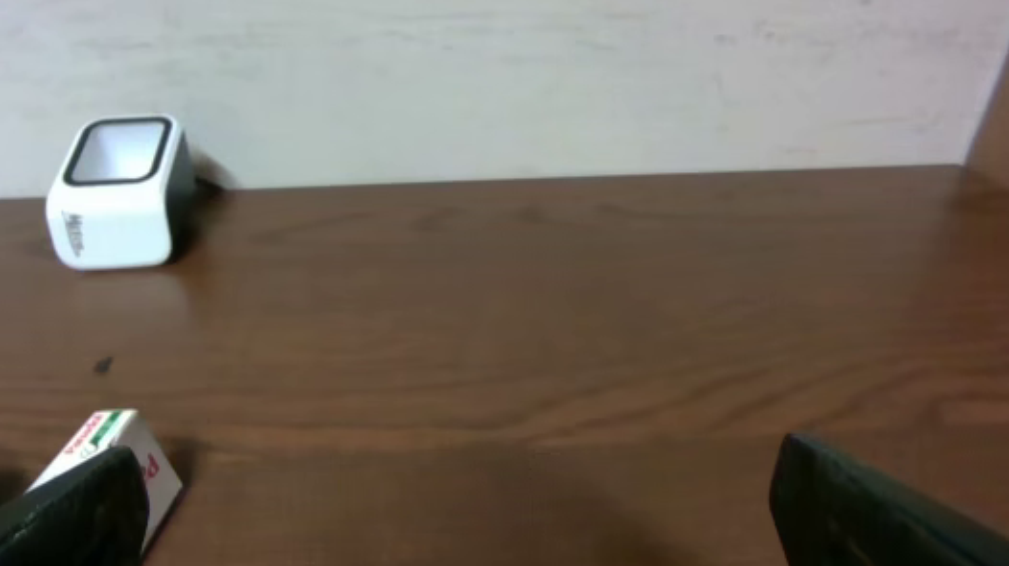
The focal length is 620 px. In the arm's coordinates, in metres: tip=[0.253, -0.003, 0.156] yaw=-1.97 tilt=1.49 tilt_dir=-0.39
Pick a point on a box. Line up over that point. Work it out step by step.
Box: at (114, 426)
Where the gripper would land: below the image
Gap right in the image ≈ -0.148 m
Gap up in the image ≈ 0.131 m
Image right, in the arm's axes = (cos(yaw), sin(yaw)) = (cos(-1.97), sin(-1.97)) = (-0.389, -0.921)
Image up, in the arm's axes = (-sin(yaw), cos(yaw)) = (0.921, -0.389)
Move = gap right × image right + gap up × image up = -0.148 × (-0.389, -0.921) + 0.131 × (0.921, -0.389) = (0.178, 0.085) m
Target = tip + move = (0.253, -0.003) + (0.178, 0.085) = (0.431, 0.082) m
Distance to move = √(0.178² + 0.085²) = 0.197 m
Lined up before the move (within 0.02 m)? 0.197 ≥ 0.02, so no
